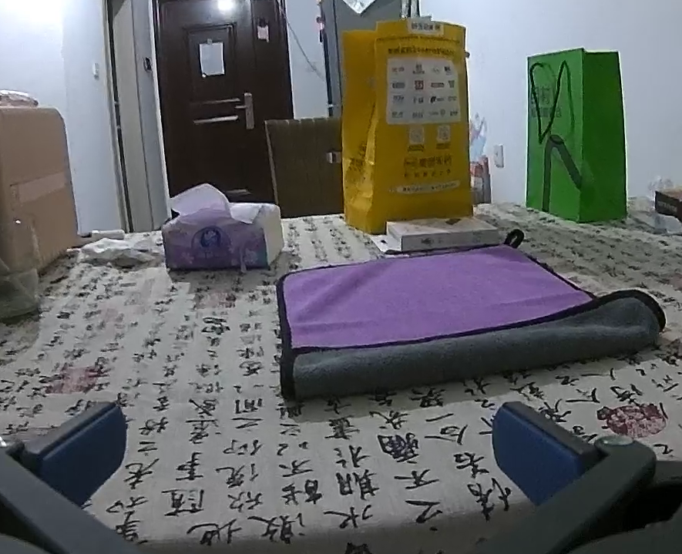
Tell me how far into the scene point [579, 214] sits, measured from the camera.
0.82 m
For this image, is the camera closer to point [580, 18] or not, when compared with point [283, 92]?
Yep
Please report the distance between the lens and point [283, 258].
0.73 m
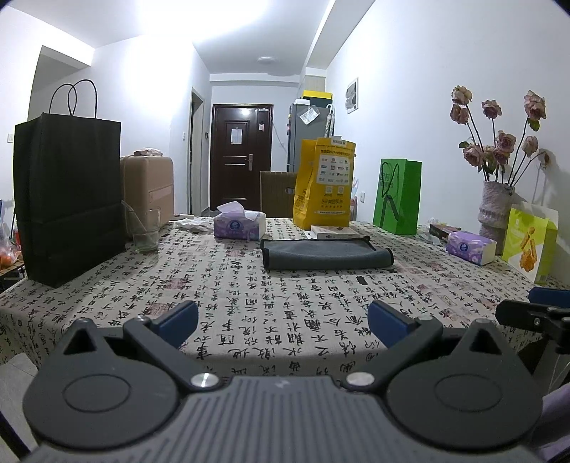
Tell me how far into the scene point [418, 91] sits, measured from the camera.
1.24 m
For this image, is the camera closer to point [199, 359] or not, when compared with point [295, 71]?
Yep
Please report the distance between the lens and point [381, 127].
1.81 m
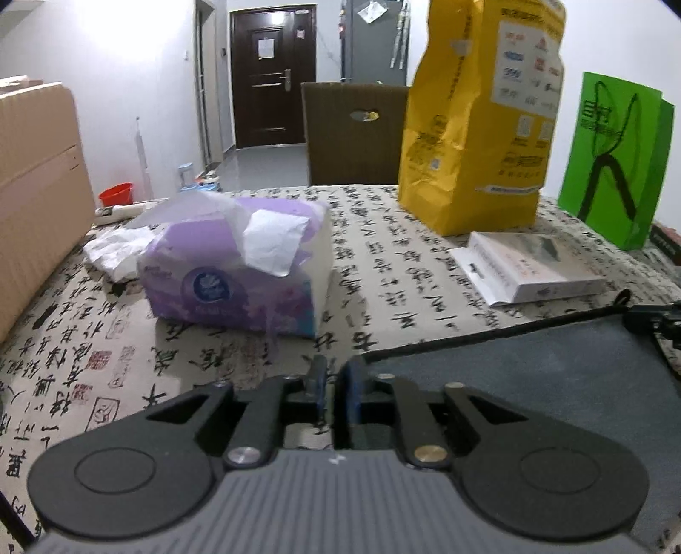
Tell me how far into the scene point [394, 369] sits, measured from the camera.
0.18 m
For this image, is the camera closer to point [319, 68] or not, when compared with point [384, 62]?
Nope
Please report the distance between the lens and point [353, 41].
2.11 m
